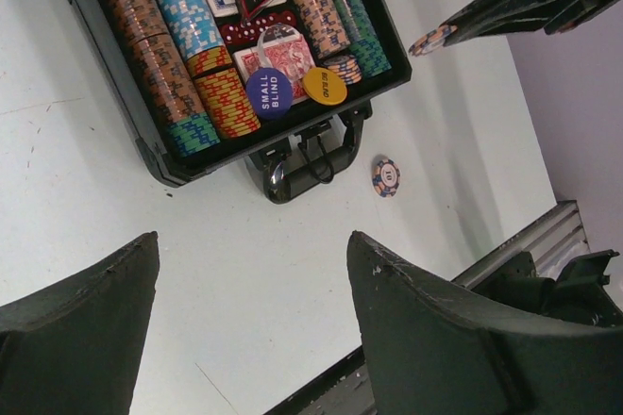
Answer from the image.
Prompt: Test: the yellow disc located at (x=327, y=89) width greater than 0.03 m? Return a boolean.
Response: True

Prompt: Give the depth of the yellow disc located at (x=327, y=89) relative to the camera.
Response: Roughly 0.405 m.

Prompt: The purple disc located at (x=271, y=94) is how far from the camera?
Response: Roughly 0.376 m.

